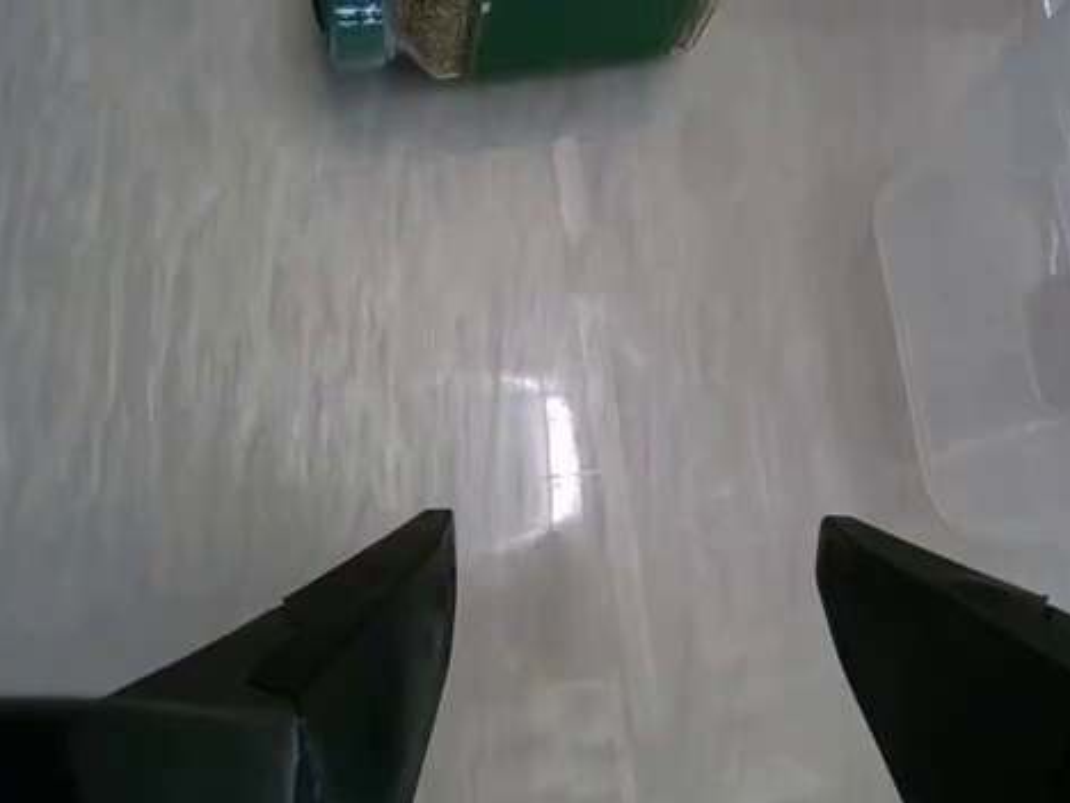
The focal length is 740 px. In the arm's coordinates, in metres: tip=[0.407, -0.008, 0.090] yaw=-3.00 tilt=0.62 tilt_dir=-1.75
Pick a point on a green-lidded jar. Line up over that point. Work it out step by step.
Green-lidded jar: at (469, 37)
Going straight down, the gripper lands at: (531, 561)
Offset right in the picture ~ -0.025 m
Offset up in the picture ~ 0.130 m
Picture right, in the arm's axes = (cos(yaw), sin(yaw)) = (cos(-3.00), sin(-3.00)) = (-0.990, -0.141)
Picture up, in the arm's axes = (-sin(yaw), cos(yaw)) = (0.141, -0.990)
Move = offset right * picture right + offset up * picture up = -0.025 * (-0.990, -0.141) + 0.130 * (0.141, -0.990) = (0.043, -0.125) m
New position = tip + move = (0.407, -0.008) + (0.043, -0.125) = (0.450, -0.133) m
Length of the move = sqrt(0.043**2 + (-0.125)**2) = 0.132 m
Lined up to begin with (within 0.02 m)? 0.132 >= 0.02, so no
